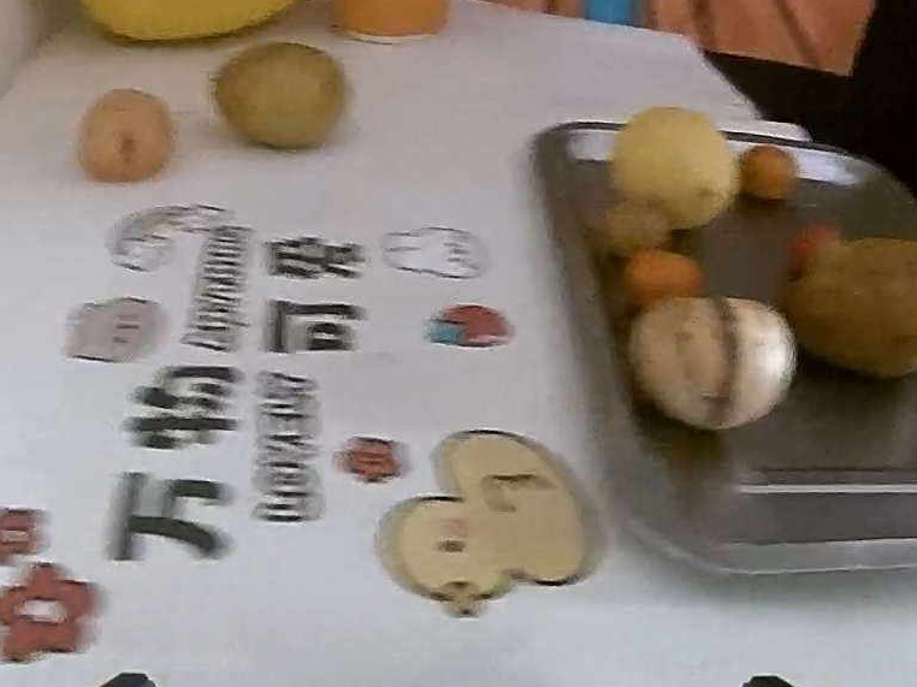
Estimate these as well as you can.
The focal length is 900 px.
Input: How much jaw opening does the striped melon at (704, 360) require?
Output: Looks like 2.1 in.
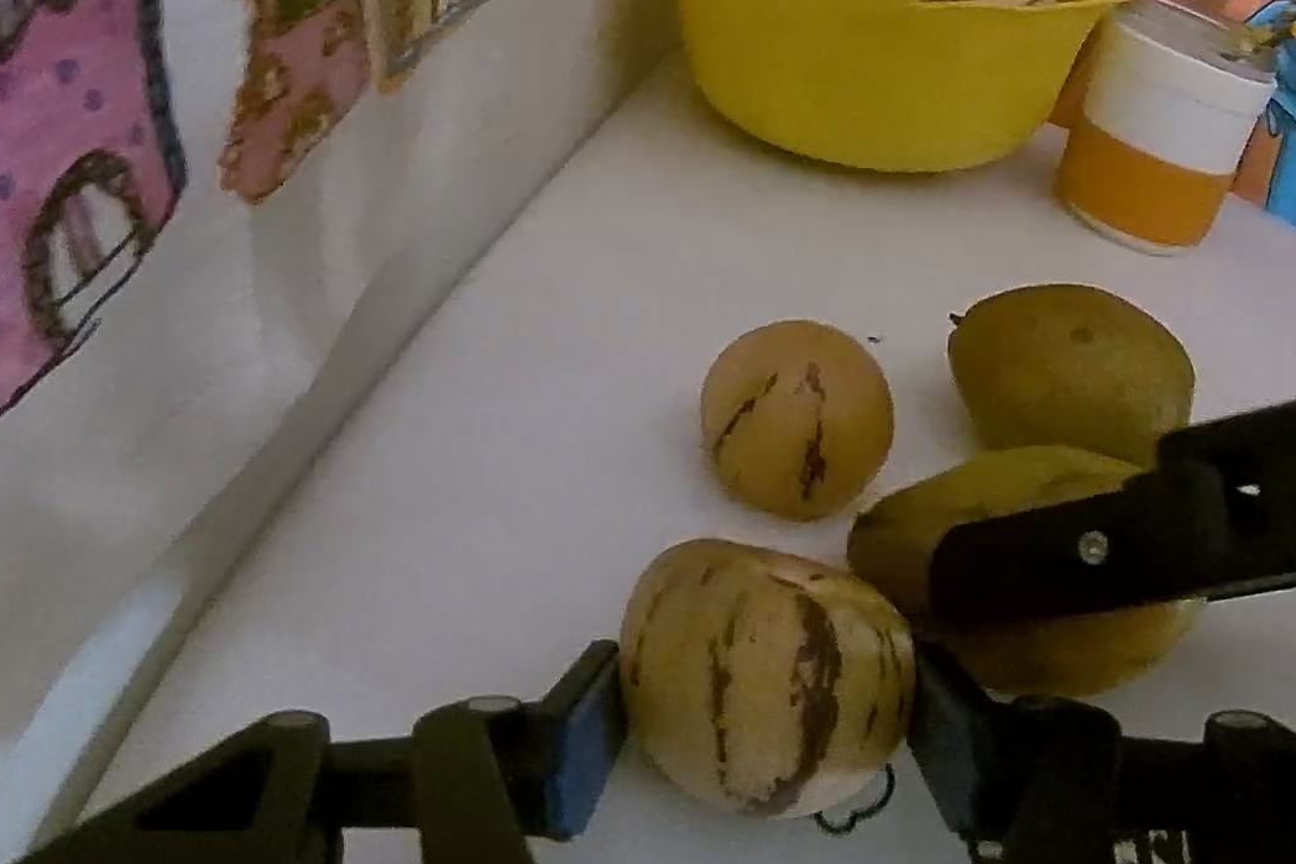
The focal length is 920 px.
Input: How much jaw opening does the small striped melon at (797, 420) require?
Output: Looks like 1.7 in.
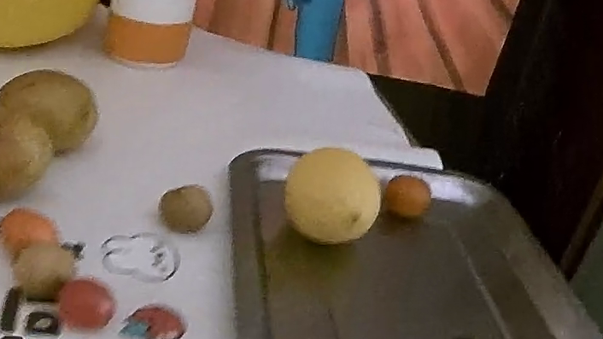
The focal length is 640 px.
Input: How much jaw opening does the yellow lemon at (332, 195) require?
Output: Looks like 2.2 in.
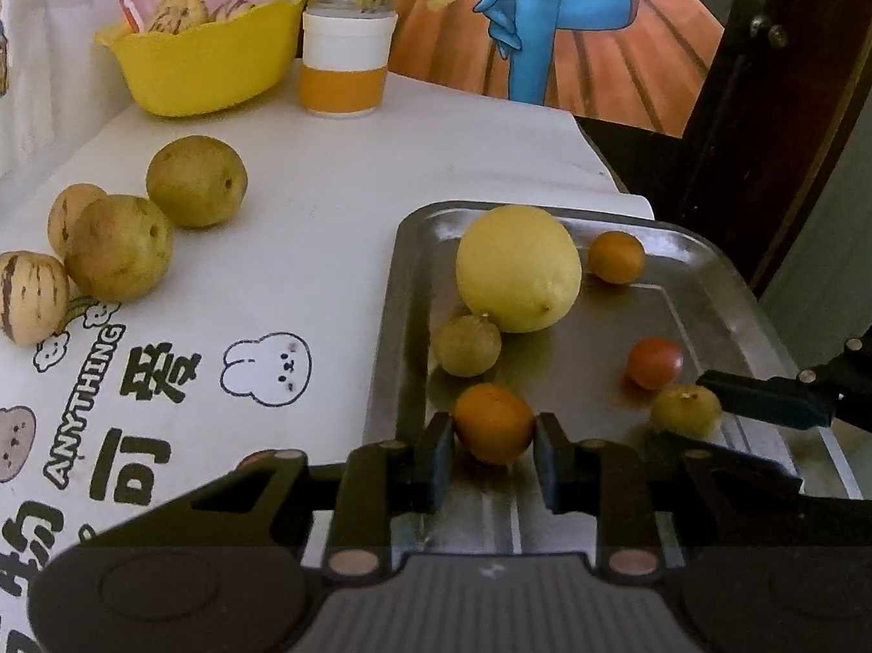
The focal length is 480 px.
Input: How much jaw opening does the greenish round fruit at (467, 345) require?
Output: Looks like 1.1 in.
